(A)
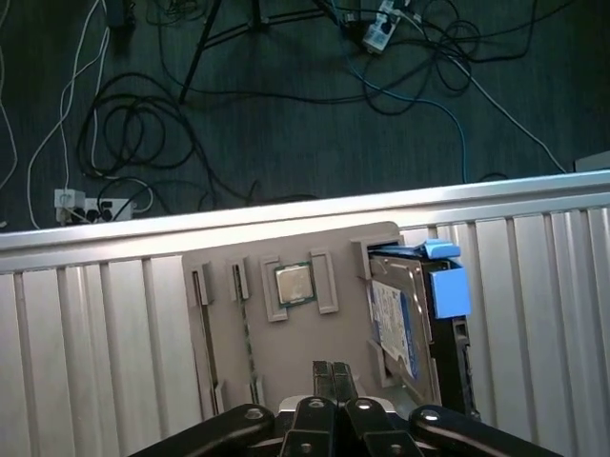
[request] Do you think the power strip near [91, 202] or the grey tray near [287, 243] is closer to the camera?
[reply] The grey tray is closest.
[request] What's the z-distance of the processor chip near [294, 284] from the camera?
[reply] Roughly 345 millimeters.
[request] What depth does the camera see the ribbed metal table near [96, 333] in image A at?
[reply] About 351 millimeters from the camera.
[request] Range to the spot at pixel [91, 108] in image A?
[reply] Depth: 1179 millimeters.
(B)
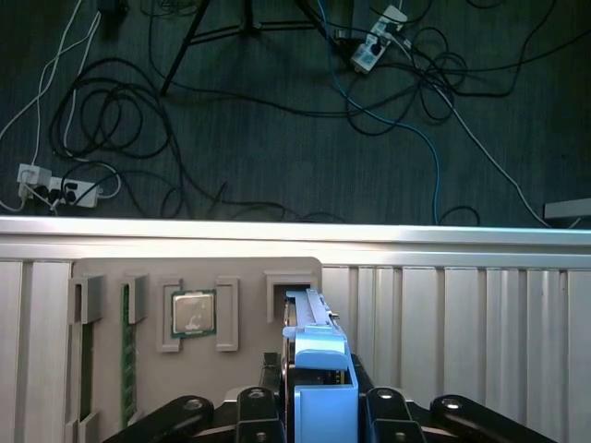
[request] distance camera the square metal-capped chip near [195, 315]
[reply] That's 299 millimeters.
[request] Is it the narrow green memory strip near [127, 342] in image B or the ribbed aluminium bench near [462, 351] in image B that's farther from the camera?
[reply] That's the ribbed aluminium bench.
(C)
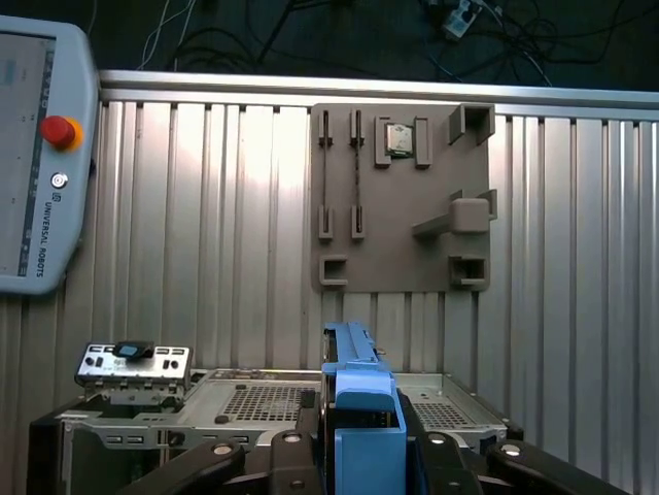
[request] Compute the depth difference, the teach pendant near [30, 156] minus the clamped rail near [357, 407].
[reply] The teach pendant near [30, 156] sits 320 millimeters further back.
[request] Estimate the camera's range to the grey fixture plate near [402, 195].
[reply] Somewhere near 469 millimeters.
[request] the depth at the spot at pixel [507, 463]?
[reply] Approximately 102 millimeters.
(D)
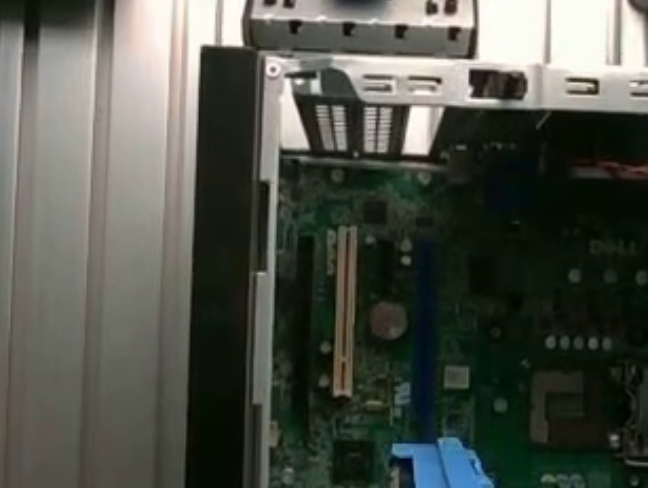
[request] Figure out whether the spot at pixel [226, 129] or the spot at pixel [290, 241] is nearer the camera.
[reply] The spot at pixel [226, 129] is the nearer one.
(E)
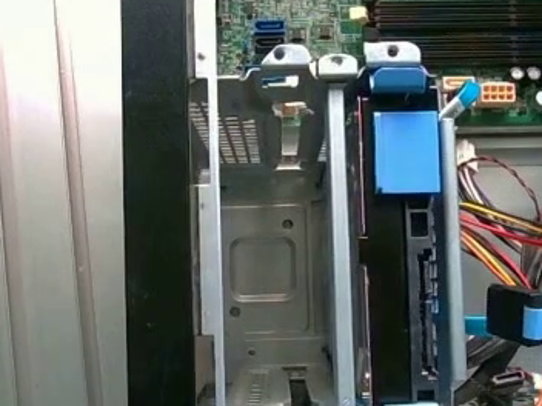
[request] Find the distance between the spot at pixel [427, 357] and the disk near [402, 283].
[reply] The distance is about 25 millimeters.
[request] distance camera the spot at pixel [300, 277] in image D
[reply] That's 430 millimeters.
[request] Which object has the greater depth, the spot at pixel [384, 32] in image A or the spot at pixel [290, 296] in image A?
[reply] It would be the spot at pixel [384, 32] in image A.
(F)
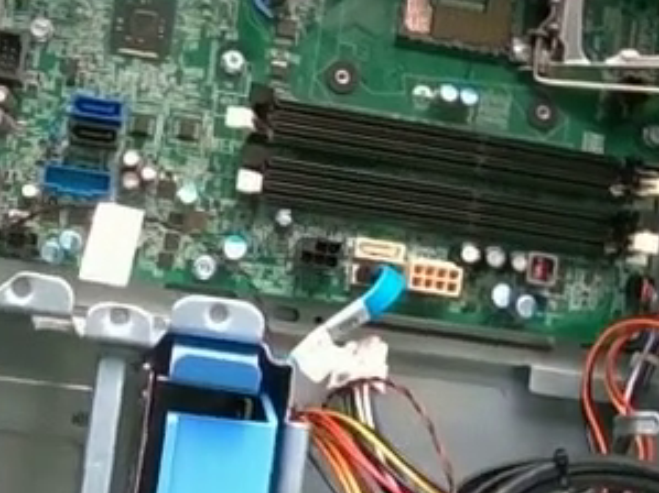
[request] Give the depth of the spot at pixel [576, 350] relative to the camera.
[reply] 333 millimeters, roughly.
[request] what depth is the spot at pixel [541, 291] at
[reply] I'd estimate 322 millimeters.
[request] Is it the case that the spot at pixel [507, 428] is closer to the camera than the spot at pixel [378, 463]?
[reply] no
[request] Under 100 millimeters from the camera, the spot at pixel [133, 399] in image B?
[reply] no
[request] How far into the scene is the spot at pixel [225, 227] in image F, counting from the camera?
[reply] The depth is 301 millimeters.
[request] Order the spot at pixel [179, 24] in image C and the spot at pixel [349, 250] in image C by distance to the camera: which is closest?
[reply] It looks like the spot at pixel [349, 250] in image C is nearer.
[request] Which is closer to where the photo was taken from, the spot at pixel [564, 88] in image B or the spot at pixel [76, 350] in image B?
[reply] I'd say the spot at pixel [76, 350] in image B.
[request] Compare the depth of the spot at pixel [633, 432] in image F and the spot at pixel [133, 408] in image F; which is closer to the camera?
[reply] Should be the spot at pixel [133, 408] in image F.
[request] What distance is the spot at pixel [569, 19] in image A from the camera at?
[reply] Roughly 1242 millimeters.
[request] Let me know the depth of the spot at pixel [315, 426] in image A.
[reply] 98 millimeters or so.
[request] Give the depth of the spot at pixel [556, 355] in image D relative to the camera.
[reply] Somewhere near 420 millimeters.
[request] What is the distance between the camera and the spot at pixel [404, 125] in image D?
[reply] I'd say 366 millimeters.
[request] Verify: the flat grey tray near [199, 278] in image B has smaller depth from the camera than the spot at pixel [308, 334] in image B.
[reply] no
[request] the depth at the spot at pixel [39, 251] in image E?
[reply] The camera is 353 millimeters from the spot at pixel [39, 251] in image E.
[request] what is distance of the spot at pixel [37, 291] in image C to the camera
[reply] It's about 427 millimeters away.
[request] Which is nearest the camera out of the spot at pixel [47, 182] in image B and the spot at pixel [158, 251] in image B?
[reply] Pretty sure it's the spot at pixel [158, 251] in image B.
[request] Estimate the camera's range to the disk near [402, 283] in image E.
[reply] 193 millimeters or so.
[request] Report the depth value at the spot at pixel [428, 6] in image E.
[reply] Somewhere near 343 millimeters.
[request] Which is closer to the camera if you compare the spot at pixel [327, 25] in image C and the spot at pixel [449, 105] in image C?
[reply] The spot at pixel [449, 105] in image C is closer.
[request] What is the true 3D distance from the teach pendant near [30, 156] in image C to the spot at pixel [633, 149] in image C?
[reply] I'd say 695 millimeters.
